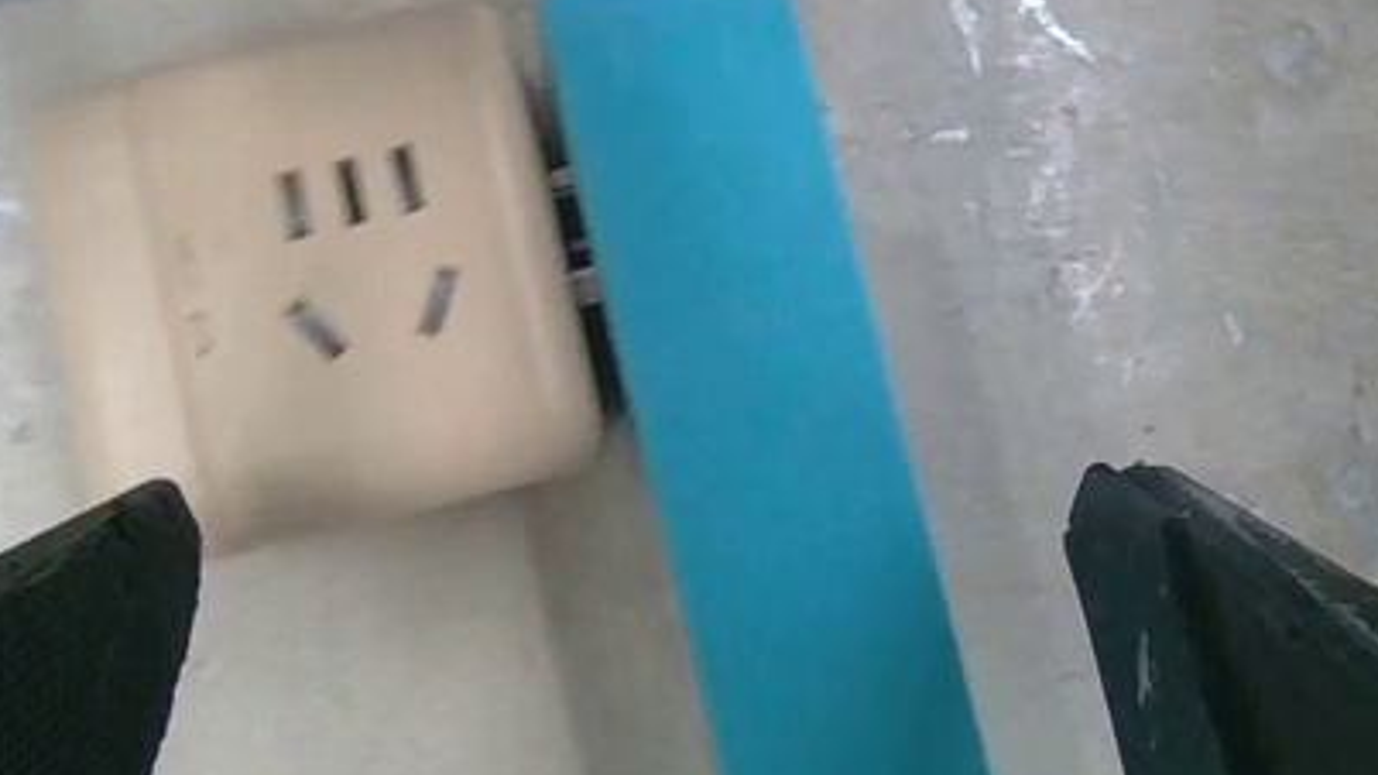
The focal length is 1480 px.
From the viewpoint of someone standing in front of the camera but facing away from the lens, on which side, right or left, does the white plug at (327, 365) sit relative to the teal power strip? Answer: left
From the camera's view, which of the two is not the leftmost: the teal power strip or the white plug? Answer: the teal power strip
